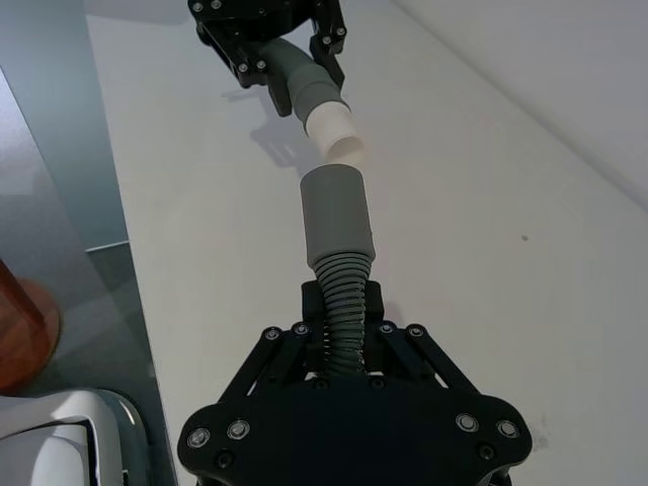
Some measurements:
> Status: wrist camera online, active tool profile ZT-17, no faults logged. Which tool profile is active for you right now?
ZT-17
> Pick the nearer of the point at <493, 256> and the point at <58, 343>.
point at <493, 256>
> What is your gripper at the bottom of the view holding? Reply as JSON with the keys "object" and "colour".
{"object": "ribbed hose", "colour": "grey"}
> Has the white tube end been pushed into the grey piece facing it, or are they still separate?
They are still separate.
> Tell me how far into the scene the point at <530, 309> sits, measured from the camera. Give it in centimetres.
30.1
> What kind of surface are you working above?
A plain white tabletop
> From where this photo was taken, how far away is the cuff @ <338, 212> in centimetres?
16.7
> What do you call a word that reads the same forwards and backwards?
A palindrome
